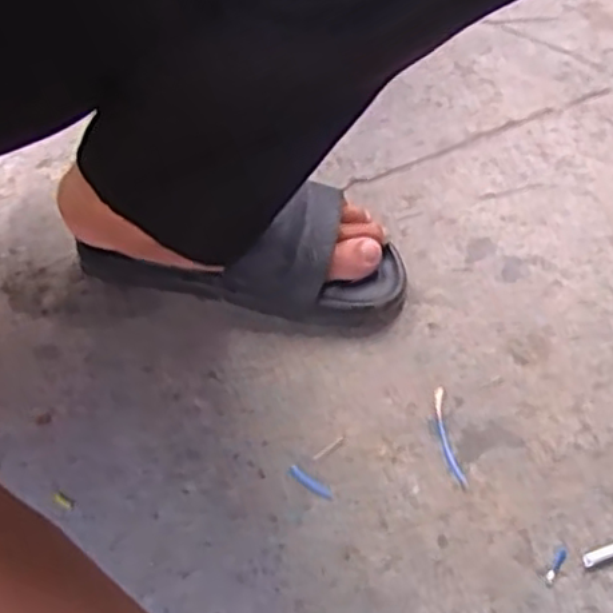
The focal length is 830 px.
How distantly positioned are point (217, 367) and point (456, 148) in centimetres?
31.2

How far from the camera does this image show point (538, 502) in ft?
1.760

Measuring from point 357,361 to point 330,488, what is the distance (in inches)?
4.17

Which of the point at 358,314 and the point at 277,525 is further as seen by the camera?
the point at 358,314

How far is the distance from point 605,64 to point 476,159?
20.4 centimetres

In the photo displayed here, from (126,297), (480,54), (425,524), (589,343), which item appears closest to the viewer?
(425,524)

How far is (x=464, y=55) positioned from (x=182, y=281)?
1.285 ft

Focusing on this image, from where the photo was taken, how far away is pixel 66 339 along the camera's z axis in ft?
2.111

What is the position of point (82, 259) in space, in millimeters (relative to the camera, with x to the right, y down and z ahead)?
(-186, -39, 687)

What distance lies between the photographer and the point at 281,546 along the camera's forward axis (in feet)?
1.720

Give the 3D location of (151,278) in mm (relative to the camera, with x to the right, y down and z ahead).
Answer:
(-128, -23, 683)

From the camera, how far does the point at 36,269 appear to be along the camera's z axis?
0.690 m

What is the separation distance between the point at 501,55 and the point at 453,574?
1.790 feet

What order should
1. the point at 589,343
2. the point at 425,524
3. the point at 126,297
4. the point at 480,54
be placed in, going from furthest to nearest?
the point at 480,54 > the point at 126,297 > the point at 589,343 > the point at 425,524

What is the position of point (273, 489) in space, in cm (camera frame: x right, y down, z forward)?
(-2.2, 12.0, 54.8)

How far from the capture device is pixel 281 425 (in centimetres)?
58.0

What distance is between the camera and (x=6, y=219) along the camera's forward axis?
0.733 metres

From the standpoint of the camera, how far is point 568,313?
0.631m

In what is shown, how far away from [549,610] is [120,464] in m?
0.288

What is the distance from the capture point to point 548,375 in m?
0.596

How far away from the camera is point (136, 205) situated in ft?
1.799

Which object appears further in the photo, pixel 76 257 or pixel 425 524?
pixel 76 257

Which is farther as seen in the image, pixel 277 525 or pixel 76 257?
pixel 76 257
